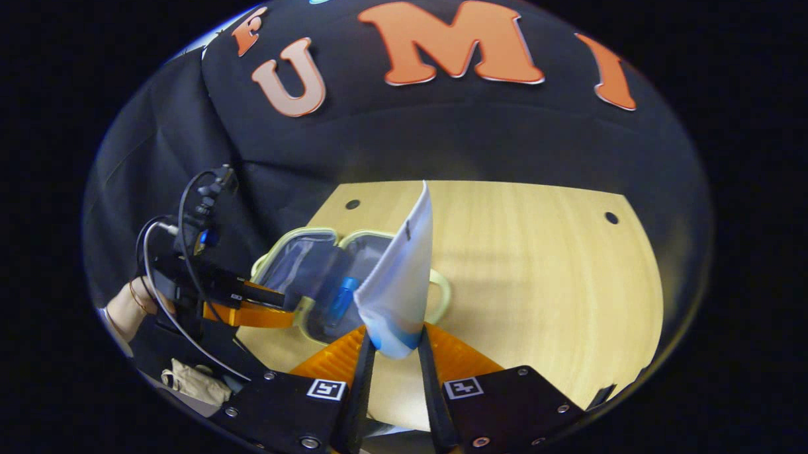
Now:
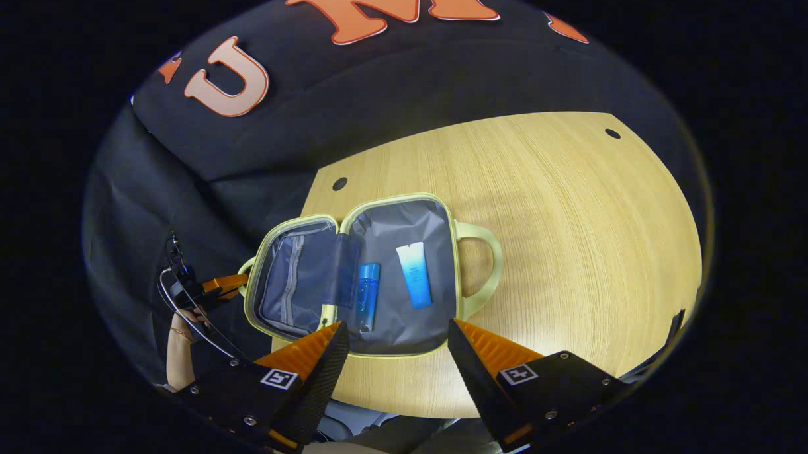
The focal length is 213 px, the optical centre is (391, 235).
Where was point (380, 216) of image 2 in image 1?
[374, 244]
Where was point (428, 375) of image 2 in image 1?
hidden
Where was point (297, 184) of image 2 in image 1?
[317, 190]
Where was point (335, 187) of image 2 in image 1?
[348, 205]
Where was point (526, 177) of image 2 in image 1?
[504, 243]
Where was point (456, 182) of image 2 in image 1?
[445, 232]
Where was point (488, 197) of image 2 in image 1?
[464, 252]
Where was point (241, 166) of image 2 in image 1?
[275, 159]
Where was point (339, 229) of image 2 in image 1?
[338, 243]
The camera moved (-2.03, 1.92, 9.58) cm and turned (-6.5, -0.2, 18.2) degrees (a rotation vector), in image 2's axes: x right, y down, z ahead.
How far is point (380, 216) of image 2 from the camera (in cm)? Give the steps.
In image 1: (374, 244)
Lens distortion: small
With the camera's turn undone = (374, 244) rotated by (6.5, 0.2, -18.2) degrees = (375, 225)
Disparity in y = 225 - 216 = 9 px, too small to triangulate
Estimated depth ≈ 43.1 cm
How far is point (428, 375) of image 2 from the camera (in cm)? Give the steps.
In image 1: hidden, so can't triangulate
Estimated depth ≈ 27.0 cm
